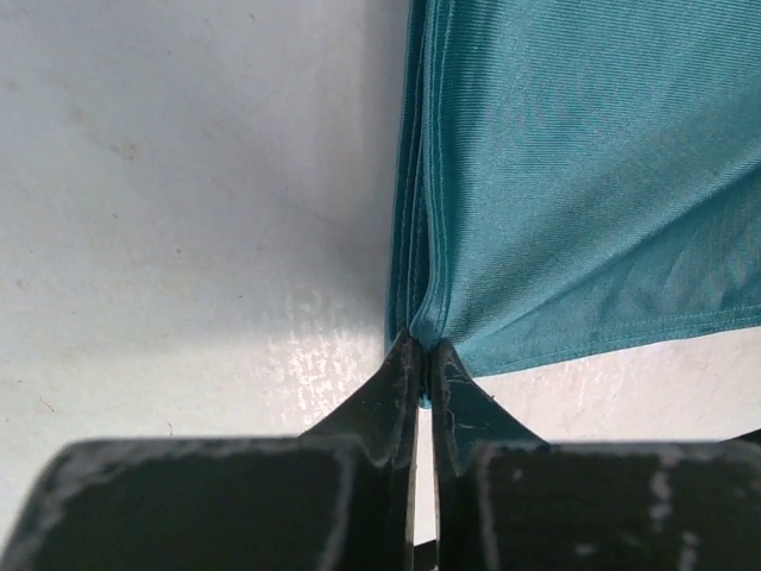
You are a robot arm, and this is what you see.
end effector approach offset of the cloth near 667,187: 4 cm.
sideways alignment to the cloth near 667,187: Right by 7 cm.
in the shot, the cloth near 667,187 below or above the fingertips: Above.
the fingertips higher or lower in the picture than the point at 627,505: Higher.
